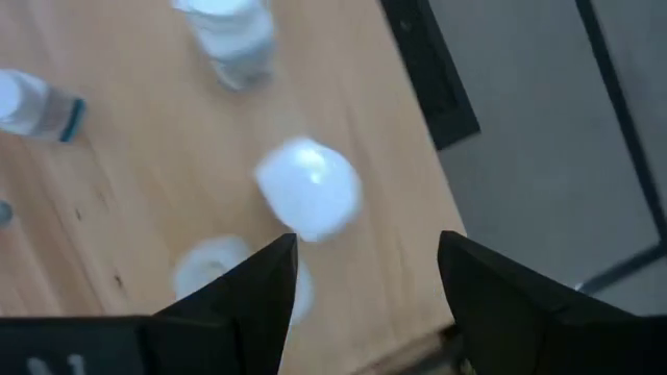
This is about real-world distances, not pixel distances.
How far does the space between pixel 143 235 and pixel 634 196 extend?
1.82 m

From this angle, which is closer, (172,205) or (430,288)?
(430,288)

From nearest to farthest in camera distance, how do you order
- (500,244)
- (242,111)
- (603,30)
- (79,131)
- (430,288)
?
(242,111) < (430,288) < (79,131) < (500,244) < (603,30)

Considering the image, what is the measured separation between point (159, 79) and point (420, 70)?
27.50 inches

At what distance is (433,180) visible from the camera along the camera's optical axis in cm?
24.6

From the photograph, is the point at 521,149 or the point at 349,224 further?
the point at 521,149

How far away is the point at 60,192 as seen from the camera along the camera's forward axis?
12.97 inches

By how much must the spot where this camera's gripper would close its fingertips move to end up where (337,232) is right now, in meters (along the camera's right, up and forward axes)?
(-0.012, -0.010, 0.124)

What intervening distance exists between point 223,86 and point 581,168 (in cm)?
157.8

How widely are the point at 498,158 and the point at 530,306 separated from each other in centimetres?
136.6

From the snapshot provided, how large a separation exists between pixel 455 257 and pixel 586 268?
5.437ft

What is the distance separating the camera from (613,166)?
141.1 centimetres

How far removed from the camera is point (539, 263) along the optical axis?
1334 millimetres

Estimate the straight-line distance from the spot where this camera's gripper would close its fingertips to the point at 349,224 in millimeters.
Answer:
125

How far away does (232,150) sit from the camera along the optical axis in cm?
21.9

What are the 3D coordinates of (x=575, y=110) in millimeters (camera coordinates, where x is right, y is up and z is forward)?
(972, 329, 1371)

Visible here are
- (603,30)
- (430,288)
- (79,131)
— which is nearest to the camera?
(430,288)

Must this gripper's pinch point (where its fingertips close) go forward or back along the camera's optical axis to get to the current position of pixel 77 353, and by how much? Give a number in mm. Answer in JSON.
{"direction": "back", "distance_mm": 74}

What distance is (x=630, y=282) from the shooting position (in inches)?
56.26

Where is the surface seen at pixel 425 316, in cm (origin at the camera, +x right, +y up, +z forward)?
(6.4, -9.2, 24.6)

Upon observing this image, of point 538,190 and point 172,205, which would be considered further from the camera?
point 538,190

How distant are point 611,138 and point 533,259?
2.069ft

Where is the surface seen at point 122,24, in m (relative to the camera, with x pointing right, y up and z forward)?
(-0.222, 0.171, 0.342)

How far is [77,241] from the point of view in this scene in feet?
1.09

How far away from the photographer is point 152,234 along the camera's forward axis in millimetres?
346

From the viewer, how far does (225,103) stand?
218 mm

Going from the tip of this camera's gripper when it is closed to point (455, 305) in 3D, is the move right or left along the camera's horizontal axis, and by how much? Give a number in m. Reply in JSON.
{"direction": "right", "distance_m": 0.022}
